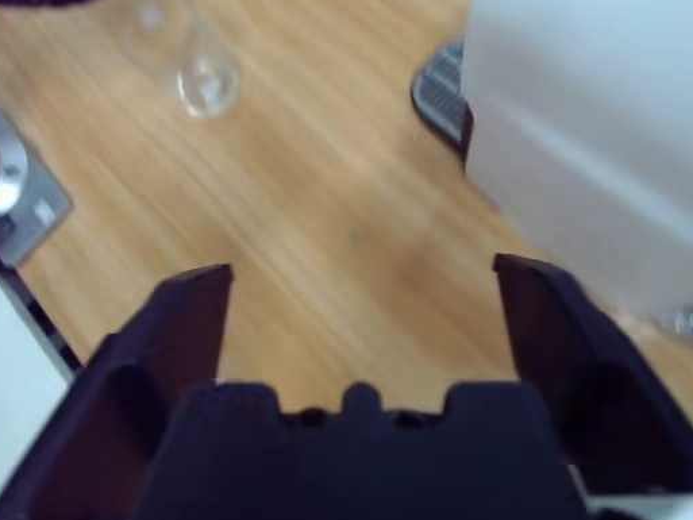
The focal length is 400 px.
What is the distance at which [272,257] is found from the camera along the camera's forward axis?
378 millimetres

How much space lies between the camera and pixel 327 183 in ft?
1.256

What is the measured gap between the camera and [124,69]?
46.0 centimetres

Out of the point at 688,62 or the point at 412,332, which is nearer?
the point at 688,62

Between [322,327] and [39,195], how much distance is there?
34.2cm

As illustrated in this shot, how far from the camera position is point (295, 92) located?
0.411m

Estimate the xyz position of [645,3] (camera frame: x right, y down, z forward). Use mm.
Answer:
(108, -93, 145)

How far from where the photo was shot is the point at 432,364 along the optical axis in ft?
1.076

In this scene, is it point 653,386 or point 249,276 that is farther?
point 249,276

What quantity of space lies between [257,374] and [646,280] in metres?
0.303

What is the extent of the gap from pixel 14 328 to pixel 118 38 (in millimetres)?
337

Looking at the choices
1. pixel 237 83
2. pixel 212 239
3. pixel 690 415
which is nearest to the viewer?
pixel 690 415

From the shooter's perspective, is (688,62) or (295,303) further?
(295,303)

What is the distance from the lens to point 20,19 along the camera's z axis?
51.5cm

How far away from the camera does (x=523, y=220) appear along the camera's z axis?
0.319 meters

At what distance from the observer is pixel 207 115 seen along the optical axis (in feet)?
1.395

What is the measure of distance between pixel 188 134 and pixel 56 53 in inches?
8.63

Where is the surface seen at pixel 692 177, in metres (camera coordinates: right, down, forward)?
(0.145, -0.035, 0.164)

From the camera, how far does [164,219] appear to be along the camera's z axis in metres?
0.409

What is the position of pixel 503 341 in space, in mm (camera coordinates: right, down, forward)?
(128, 66, 321)

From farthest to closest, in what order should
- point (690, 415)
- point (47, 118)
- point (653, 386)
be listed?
point (47, 118) → point (690, 415) → point (653, 386)

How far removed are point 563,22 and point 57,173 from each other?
491mm

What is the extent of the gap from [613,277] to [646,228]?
0.074 metres
